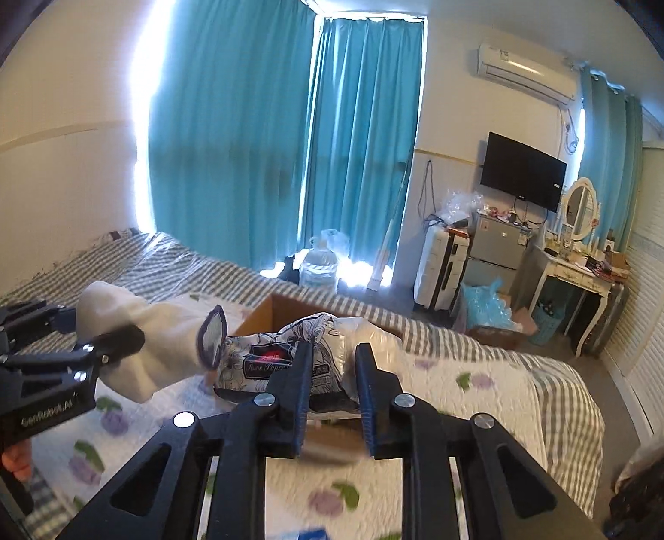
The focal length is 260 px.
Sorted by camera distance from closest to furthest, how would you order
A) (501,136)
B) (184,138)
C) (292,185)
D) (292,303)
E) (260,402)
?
(260,402) < (292,303) < (184,138) < (501,136) < (292,185)

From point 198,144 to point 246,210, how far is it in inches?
23.56

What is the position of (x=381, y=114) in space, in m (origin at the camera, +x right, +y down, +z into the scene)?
(0.405, -1.279, 1.887)

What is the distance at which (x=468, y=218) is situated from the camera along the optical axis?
160.4 centimetres

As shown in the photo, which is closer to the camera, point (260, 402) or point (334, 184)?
point (260, 402)

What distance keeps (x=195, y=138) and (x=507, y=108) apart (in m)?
2.152

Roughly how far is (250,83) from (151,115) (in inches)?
28.72

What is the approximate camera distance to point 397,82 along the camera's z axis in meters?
1.749

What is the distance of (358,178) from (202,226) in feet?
4.484

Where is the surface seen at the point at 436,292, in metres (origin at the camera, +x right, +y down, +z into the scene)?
(0.746, 0.159, 1.789)

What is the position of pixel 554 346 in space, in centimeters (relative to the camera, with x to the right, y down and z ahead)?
(182.5, 60.3, 152.9)

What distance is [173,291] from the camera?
0.555m

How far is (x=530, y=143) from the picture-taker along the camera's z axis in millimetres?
1453

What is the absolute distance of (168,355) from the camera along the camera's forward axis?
0.463 feet

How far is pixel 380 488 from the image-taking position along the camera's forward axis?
0.846 ft

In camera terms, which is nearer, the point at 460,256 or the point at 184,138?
the point at 184,138

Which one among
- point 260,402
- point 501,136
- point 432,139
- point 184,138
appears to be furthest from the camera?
point 432,139

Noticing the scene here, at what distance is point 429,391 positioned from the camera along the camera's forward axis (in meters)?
0.399

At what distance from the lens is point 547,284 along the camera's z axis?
1592mm

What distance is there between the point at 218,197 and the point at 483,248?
1702mm

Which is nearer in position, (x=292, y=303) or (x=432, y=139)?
(x=292, y=303)

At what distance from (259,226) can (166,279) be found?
1.288m

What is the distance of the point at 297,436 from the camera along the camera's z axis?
0.064m
